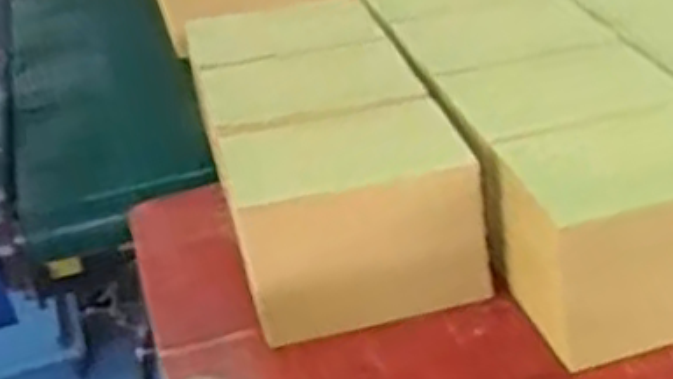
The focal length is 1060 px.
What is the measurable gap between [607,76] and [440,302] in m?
0.209

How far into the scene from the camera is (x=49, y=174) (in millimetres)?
980

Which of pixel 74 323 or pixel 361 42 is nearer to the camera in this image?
pixel 361 42

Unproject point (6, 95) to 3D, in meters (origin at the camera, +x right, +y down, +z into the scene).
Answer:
(-0.316, -0.090, 1.053)

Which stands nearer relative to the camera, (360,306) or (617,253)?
(617,253)

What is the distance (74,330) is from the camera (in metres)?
1.319

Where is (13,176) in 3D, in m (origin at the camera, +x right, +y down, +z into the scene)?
(-0.292, -0.011, 0.991)

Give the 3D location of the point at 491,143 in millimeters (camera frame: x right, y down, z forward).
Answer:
(106, -32, 719)

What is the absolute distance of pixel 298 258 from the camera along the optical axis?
693 mm

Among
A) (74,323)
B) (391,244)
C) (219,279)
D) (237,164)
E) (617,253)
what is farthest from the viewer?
(74,323)

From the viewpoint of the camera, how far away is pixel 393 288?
72.3cm

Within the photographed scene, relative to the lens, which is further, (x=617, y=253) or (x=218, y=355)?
(x=218, y=355)

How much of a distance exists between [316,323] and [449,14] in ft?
1.113

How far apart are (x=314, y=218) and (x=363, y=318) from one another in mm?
95

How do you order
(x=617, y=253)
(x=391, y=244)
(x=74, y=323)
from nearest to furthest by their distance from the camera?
(x=617, y=253) < (x=391, y=244) < (x=74, y=323)

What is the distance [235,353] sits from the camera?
733 millimetres

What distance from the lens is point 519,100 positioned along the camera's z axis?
0.756 metres

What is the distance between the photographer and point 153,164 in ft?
3.099

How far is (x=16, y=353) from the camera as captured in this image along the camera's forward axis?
4.360ft

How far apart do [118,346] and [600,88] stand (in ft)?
2.570

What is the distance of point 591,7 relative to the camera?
0.940 meters

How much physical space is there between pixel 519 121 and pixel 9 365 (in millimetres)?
845

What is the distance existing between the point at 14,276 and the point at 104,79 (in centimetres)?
32.9
